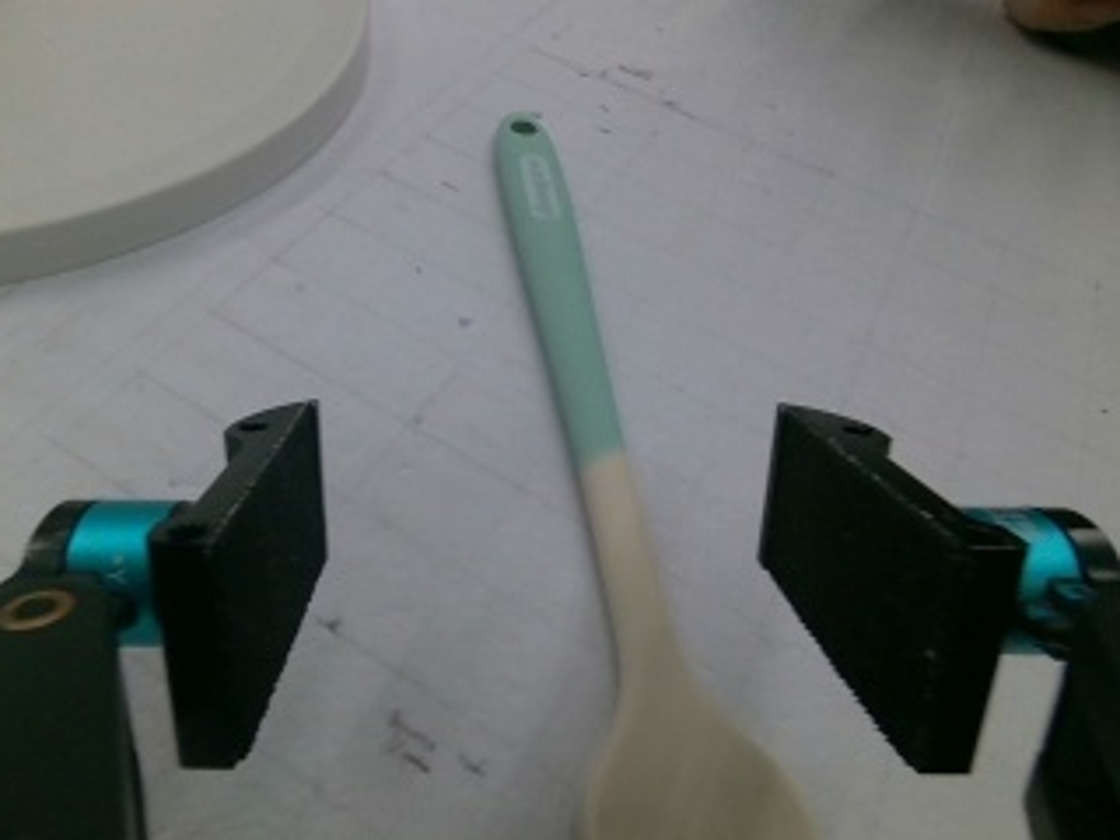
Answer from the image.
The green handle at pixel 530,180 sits 18.1 centimeters from the camera.
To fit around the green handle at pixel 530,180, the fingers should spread 1.2 centimeters.
